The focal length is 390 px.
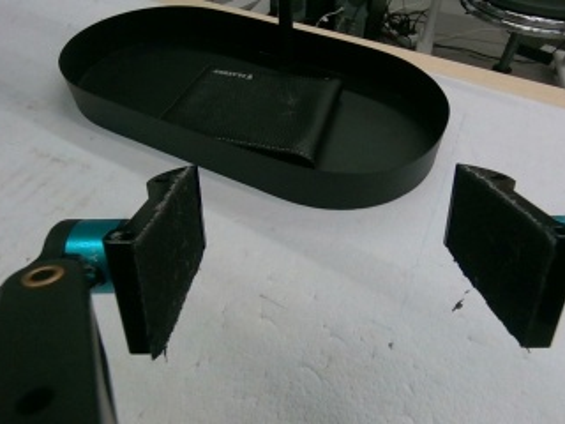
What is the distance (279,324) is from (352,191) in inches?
3.32

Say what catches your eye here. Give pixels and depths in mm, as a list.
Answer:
- tray [380,177]: 211 mm

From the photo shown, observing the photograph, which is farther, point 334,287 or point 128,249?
point 334,287

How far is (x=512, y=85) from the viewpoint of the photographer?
35.3cm

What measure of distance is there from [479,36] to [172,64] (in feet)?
6.391

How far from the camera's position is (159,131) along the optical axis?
24.6 cm

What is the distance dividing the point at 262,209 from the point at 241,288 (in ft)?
0.177

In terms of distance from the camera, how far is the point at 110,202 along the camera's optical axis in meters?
0.231

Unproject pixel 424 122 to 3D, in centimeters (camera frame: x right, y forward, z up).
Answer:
(10.5, 28.0, 6.6)

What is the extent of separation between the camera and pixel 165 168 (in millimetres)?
250

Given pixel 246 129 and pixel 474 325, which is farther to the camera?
pixel 246 129

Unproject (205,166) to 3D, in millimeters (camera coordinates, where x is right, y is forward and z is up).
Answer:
(-49, 247, 29)

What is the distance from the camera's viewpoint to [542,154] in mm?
265

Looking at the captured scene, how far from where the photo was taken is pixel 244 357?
0.556 ft

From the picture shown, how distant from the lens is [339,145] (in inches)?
10.56

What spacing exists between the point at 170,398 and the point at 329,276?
91mm

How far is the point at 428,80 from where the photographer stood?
0.894 ft
